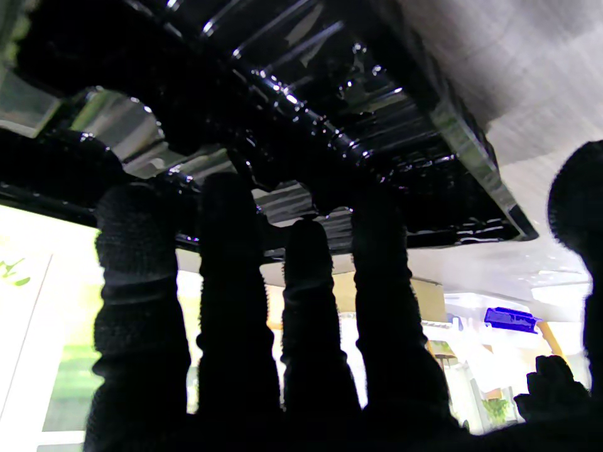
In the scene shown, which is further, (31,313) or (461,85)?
(31,313)

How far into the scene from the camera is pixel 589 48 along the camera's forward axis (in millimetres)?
90

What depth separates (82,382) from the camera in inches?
17.02

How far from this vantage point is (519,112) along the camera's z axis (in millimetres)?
116

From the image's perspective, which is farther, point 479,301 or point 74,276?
point 479,301

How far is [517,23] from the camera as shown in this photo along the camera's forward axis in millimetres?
84

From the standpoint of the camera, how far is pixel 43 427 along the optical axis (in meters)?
0.402

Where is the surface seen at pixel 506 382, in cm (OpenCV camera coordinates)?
(56.2, 42.9, 95.3)

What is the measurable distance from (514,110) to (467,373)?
943mm

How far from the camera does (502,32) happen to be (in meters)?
0.087

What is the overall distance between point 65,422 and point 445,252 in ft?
1.582

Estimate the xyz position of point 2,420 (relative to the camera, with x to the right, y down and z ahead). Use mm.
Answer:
(-347, 225, 386)

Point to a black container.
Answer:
(293, 76)

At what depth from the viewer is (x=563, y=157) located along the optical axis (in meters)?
0.142

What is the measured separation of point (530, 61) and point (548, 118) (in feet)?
0.105

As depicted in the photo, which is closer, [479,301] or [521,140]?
[521,140]

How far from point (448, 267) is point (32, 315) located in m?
0.506

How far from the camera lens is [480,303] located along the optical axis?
21.42 inches
